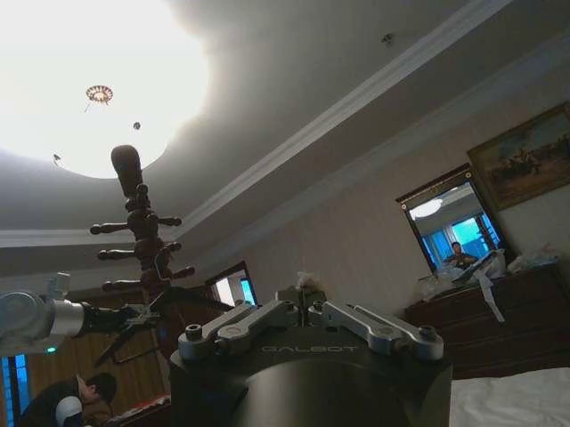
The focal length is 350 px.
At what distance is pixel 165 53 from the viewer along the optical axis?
1.770 metres

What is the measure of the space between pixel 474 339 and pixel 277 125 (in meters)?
2.346

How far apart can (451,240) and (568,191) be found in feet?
3.187

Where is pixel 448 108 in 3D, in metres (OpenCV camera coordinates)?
(1.627, -1.051, 3.354)

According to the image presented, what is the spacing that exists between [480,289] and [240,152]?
2.274 meters

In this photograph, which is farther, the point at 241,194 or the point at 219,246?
the point at 219,246

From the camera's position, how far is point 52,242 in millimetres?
3262

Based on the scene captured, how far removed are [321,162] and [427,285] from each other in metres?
1.556

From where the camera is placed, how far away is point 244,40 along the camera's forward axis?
190.0 cm

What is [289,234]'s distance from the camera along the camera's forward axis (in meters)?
4.491

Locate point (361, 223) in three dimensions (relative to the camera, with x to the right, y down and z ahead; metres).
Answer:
(0.896, 0.085, 3.888)

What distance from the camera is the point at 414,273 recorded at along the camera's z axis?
3.529 metres

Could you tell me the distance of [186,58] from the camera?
1.855 m

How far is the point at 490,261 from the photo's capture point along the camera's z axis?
2.767 metres

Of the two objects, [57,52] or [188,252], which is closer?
[57,52]

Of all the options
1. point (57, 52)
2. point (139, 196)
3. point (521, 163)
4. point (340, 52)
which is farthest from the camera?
point (521, 163)

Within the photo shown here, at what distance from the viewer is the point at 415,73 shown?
263.8 centimetres

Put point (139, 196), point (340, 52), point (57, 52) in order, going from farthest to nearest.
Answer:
point (340, 52) → point (57, 52) → point (139, 196)

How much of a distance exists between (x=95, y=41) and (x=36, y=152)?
3.329 feet

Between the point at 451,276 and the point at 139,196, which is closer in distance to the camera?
the point at 139,196

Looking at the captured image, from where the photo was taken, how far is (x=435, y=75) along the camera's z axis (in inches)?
109.05

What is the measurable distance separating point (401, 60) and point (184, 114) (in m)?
1.641

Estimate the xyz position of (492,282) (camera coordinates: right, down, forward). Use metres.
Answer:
(1.650, 0.517, 2.683)
